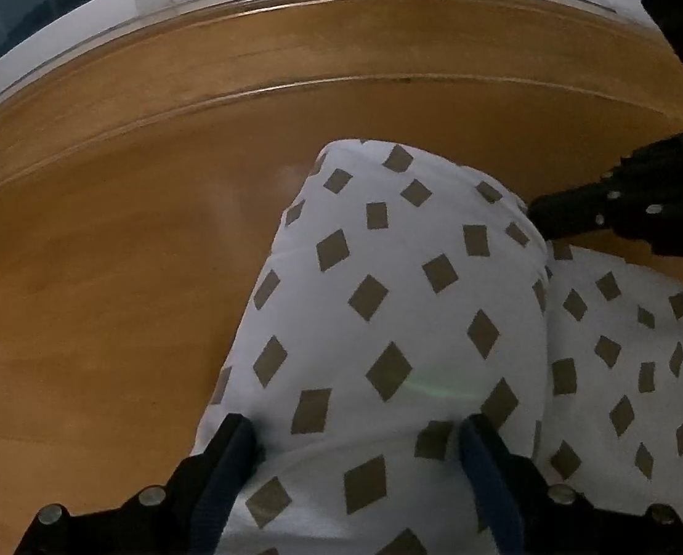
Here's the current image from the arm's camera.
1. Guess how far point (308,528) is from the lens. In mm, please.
93 millimetres
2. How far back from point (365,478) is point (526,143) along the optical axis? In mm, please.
124 millimetres
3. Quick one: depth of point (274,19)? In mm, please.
245 millimetres
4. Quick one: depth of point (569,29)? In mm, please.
247 millimetres
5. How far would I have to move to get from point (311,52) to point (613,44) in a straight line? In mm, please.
293 millimetres
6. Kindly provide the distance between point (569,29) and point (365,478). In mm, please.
384 millimetres
